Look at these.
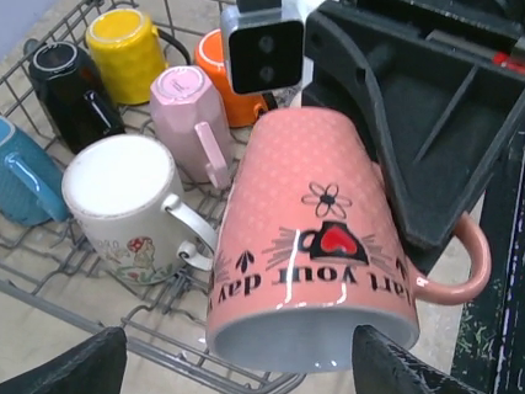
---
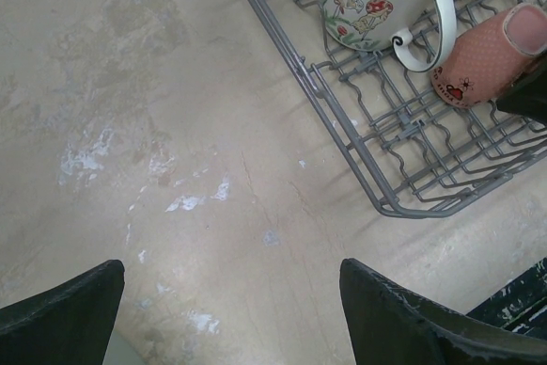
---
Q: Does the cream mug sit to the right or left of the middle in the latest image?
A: Right
